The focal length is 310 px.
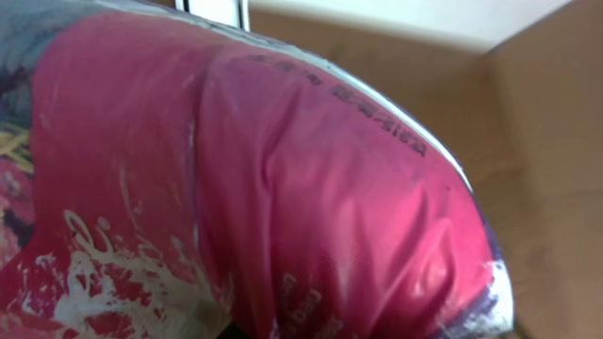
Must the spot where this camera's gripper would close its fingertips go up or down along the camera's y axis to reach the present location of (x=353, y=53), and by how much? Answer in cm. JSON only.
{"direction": "up", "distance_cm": 25.8}

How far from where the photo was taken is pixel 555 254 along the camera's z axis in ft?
2.47

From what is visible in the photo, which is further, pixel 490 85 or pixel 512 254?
pixel 490 85

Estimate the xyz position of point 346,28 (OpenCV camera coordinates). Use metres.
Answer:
(0.082, -0.274, 0.590)

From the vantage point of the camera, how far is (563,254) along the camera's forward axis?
0.74 metres

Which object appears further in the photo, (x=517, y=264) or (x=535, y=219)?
(x=535, y=219)

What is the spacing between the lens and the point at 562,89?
70.3cm

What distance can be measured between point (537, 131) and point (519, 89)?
0.380 feet

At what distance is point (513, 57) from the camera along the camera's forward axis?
0.78 m

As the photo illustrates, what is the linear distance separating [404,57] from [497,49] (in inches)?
13.75

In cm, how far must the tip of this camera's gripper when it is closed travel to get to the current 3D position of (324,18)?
57.2

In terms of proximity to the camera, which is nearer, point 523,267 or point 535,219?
point 523,267

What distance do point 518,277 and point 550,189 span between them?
9.39 inches

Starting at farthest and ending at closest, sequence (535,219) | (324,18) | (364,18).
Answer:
(535,219) > (364,18) > (324,18)

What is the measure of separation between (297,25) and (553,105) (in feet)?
2.11

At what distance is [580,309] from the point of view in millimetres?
728

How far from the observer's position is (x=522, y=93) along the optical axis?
0.78 metres

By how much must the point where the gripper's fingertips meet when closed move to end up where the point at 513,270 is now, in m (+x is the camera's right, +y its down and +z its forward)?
(0.473, 0.193, 0.585)

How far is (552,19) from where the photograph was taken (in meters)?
0.70

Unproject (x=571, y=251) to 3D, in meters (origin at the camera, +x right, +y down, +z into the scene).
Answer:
(0.643, 0.197, 0.728)

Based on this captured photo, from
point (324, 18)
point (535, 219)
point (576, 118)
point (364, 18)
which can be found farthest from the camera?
point (535, 219)

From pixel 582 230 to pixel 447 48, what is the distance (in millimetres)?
532

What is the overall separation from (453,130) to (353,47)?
29.9 centimetres

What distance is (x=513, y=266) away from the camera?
68.3cm

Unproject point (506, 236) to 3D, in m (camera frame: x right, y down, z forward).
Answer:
(0.465, 0.153, 0.695)

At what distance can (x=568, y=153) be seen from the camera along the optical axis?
2.321ft
